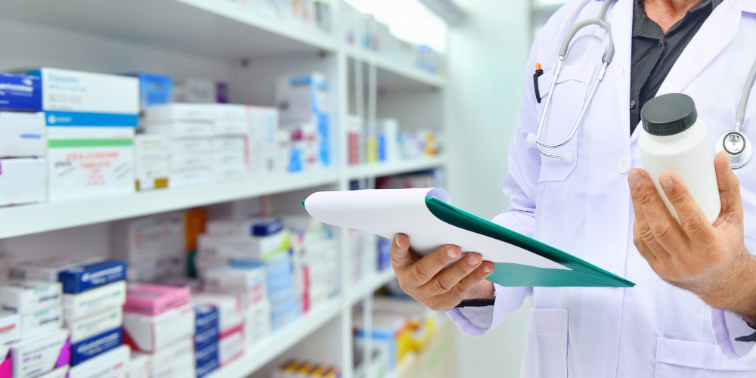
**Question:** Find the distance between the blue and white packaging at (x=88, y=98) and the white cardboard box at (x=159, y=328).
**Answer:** The blue and white packaging at (x=88, y=98) and the white cardboard box at (x=159, y=328) are 309 mm apart.

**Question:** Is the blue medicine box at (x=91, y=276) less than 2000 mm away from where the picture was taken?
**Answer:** yes

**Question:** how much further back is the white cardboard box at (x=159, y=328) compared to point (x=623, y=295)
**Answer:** In this image, the white cardboard box at (x=159, y=328) is behind point (x=623, y=295) by roughly 196 mm.

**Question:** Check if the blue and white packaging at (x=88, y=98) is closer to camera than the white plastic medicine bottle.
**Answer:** no

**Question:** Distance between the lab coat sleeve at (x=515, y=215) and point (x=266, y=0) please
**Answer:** The actual distance between the lab coat sleeve at (x=515, y=215) and point (x=266, y=0) is close to 548 mm.

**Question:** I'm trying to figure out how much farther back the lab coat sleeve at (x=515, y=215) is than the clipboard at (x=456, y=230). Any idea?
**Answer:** Relative to the clipboard at (x=456, y=230), the lab coat sleeve at (x=515, y=215) is further back by 279 mm.

